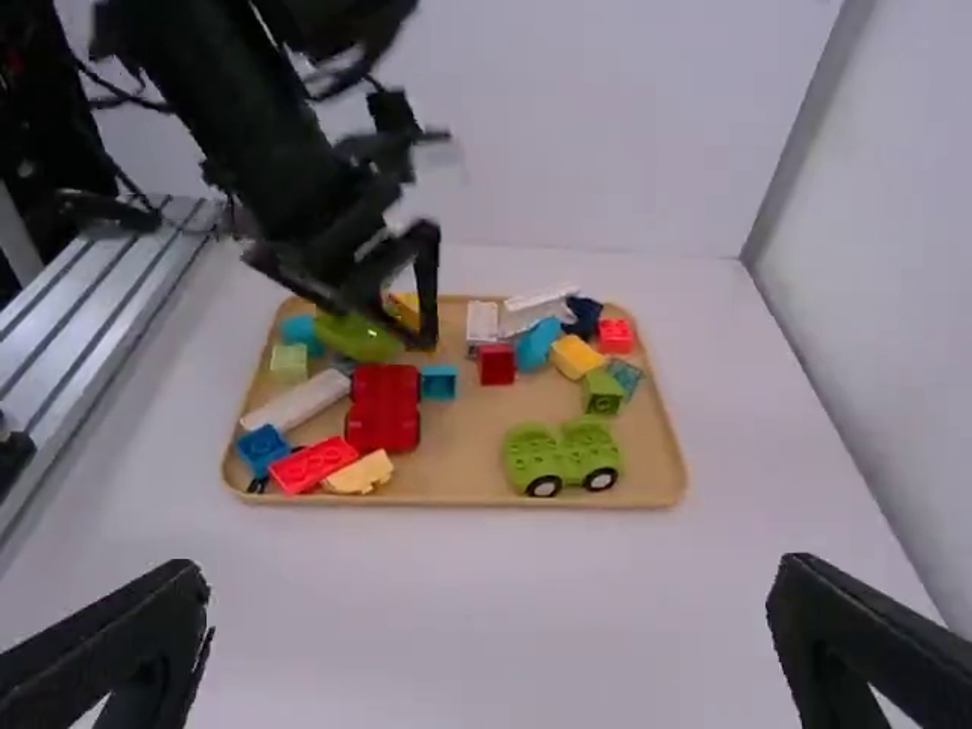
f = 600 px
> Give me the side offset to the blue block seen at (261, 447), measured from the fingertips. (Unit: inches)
Left 7 in.
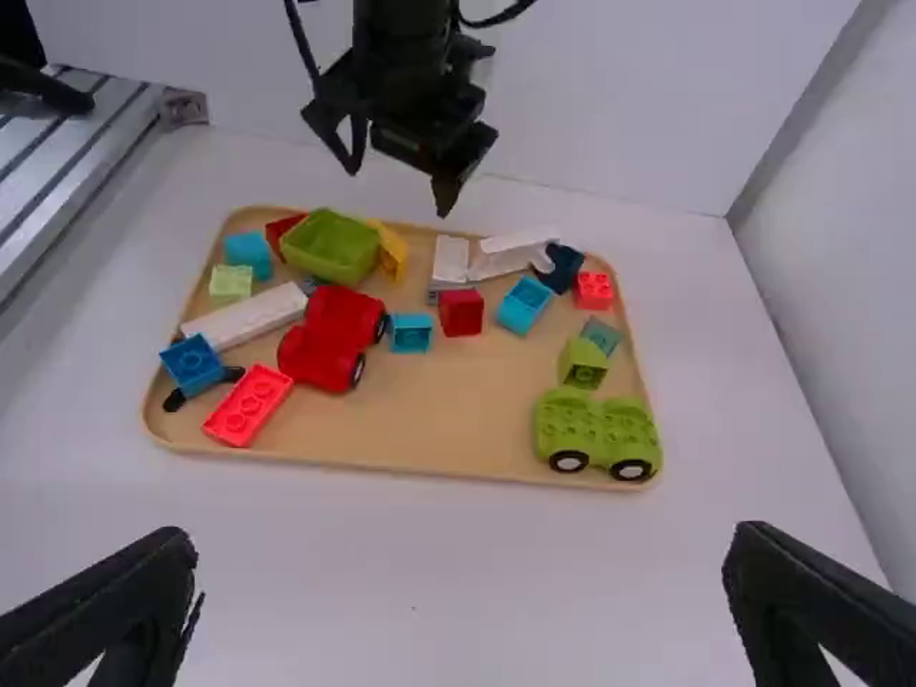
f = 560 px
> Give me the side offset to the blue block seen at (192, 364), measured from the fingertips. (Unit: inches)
Left 7 in.
